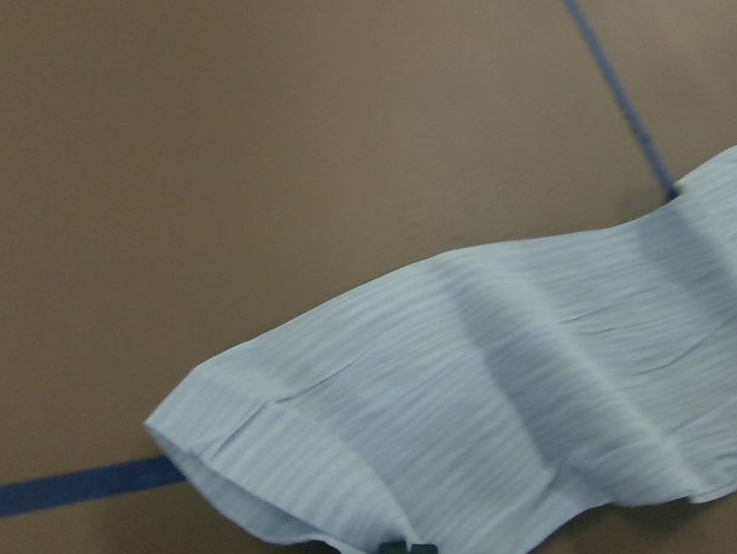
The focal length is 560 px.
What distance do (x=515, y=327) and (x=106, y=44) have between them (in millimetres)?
238

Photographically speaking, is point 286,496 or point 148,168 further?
point 148,168

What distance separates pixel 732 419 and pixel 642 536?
0.258 ft

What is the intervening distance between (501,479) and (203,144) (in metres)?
0.19

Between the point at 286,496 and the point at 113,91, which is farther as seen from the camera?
the point at 113,91

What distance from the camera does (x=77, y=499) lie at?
0.596 ft

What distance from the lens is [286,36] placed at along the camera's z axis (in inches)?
12.08

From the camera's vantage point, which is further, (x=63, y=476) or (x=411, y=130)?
(x=411, y=130)

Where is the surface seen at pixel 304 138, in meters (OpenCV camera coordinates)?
(-0.031, -0.068, 0.276)

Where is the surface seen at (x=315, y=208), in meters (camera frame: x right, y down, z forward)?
(-0.024, -0.032, 0.258)

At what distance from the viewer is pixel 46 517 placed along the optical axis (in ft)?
0.58

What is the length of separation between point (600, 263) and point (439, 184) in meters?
0.09

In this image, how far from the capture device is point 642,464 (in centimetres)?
21.9

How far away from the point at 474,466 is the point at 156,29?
25.9cm

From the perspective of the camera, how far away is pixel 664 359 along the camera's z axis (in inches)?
10.44

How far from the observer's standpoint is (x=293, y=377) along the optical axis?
8.48 inches

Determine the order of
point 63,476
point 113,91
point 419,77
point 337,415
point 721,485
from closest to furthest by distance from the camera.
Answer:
1. point 63,476
2. point 337,415
3. point 721,485
4. point 113,91
5. point 419,77

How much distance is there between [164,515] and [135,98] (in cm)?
18.5

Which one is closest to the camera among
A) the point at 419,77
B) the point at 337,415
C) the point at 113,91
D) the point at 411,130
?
the point at 337,415

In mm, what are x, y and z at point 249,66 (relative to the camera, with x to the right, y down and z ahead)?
(-62, -108, 289)

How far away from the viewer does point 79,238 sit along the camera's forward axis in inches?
8.80

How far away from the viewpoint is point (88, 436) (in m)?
0.19

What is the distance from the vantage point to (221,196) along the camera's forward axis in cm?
24.9
